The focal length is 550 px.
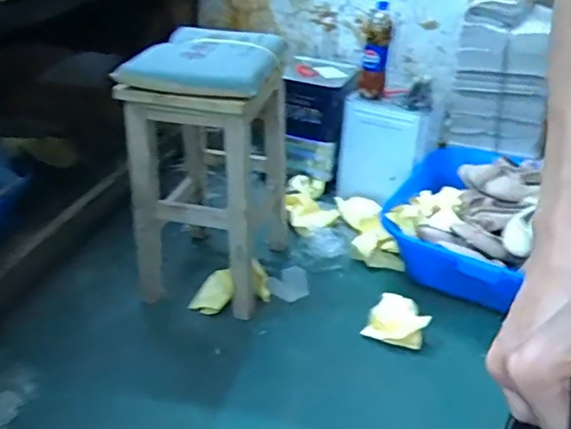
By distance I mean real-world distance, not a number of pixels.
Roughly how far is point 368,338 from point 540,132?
90.2 cm

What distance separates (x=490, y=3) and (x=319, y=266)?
88.1cm

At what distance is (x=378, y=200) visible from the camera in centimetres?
165.7

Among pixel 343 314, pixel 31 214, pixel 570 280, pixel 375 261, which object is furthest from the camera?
pixel 31 214

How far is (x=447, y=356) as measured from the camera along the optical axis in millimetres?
1081

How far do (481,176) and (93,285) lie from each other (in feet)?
3.353

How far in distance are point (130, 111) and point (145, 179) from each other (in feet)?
0.589

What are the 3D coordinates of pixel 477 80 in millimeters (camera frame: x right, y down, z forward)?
(567, -398, 1614)

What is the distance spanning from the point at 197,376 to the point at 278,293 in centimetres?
27.5

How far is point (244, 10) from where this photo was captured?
1679mm

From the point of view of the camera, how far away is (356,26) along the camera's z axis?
1.693 metres

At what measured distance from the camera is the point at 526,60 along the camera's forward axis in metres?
1.543

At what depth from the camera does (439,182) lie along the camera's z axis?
5.102 ft

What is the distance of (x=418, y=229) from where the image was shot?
50.61 inches

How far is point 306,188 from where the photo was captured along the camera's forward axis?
5.293 feet

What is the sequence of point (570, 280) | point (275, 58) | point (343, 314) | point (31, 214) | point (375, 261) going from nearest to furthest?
point (570, 280), point (275, 58), point (343, 314), point (375, 261), point (31, 214)

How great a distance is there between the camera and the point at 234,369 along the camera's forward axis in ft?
3.620

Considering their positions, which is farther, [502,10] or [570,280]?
[502,10]

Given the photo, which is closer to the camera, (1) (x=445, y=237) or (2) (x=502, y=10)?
(1) (x=445, y=237)

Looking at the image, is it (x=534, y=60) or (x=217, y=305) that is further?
(x=534, y=60)

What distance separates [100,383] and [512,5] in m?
1.416

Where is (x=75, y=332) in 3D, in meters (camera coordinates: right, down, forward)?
(-0.449, 0.253, 1.167)

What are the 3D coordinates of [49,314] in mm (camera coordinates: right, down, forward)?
(-519, 220, 1200)
